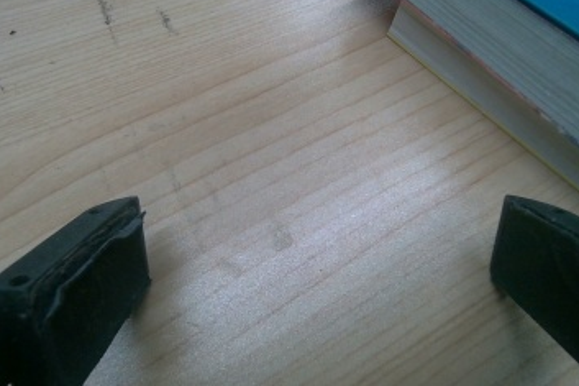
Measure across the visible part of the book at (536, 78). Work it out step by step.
Actual size ~ 3.3 cm
Opposite edges: (500, 124), (571, 36)
Apparent size = sqrt((571 - 500)**2 + (124 - 36)**2) = 113 px
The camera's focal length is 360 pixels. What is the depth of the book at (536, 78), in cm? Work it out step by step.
Depth = focal length * actual size / apparent size = 360 * 3.3 / 113 = 10.5 cm
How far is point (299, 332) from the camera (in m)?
0.091
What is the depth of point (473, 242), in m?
0.101
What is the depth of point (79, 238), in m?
0.065
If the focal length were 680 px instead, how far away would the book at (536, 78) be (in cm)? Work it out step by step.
Depth = focal length * actual size / apparent size = 680 * 3.3 / 113 = 19.9 cm
